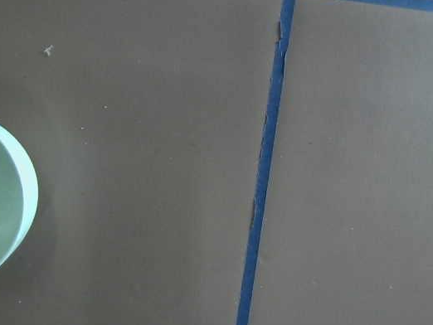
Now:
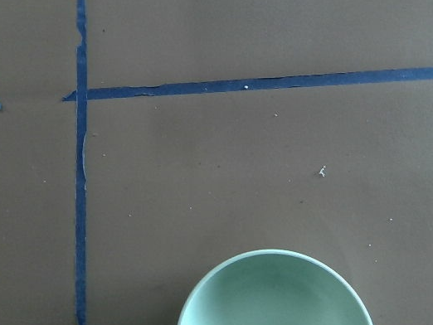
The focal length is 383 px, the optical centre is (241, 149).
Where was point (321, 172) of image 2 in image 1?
[47, 50]
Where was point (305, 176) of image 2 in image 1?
[32, 52]
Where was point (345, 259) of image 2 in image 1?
[58, 138]
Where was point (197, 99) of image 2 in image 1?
out of view
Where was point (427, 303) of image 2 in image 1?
[125, 188]
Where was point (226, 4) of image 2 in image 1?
out of view
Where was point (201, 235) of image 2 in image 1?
out of view
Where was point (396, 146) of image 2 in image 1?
[122, 38]
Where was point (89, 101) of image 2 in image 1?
out of view
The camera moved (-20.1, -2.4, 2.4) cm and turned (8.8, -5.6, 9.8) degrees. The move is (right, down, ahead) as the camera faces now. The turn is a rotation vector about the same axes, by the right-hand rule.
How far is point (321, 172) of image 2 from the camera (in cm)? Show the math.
In image 1: (47, 50)
Lens distortion: small
Without the rotation = (47, 50) rotated by (-8.8, 5.6, -9.8) degrees = (87, 142)
Parallax in x = 87 - 321 = -234 px
Pixels from centre = 87 - 241 = -154 px
Depth = (focal length * move right - pixels from centre * move ahead) / parallax = (383 * (-20.1) - (-154) * 2.4) / (-234) = (-7698.3 - (-369.6)) / (-234) = -7328.7 / (-234) = 31.3 cm
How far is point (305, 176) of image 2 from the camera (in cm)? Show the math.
In image 1: (32, 52)
Lens distortion: small
Without the rotation = (32, 52) rotated by (-8.8, 5.6, -9.8) degrees = (74, 147)
Parallax in x = 74 - 305 = -231 px
Pixels from centre = 74 - 241 = -167 px
Depth = (focal length * move right - pixels from centre * move ahead) / parallax = (383 * (-20.1) - (-167) * 2.4) / (-231) = (-7698.3 - (-400.8)) / (-231) = -7297.5 / (-231) = 31.6 cm
